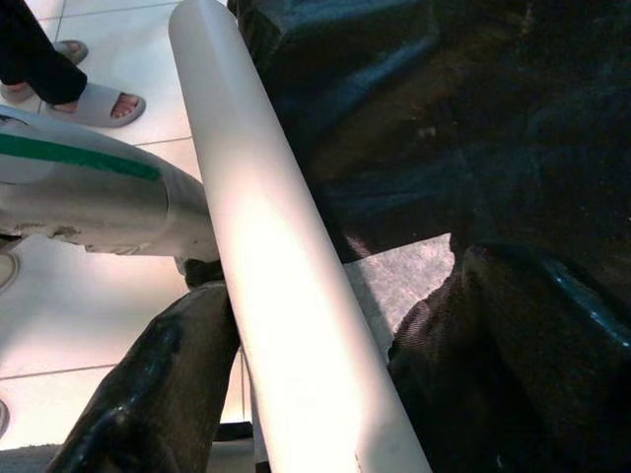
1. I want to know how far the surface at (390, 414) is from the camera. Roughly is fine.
74 mm
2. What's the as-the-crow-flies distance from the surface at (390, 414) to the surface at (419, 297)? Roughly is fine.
43 mm
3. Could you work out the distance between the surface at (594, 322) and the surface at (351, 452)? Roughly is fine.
45 mm
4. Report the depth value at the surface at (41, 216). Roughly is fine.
250 mm
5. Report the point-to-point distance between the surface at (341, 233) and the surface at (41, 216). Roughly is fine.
223 mm
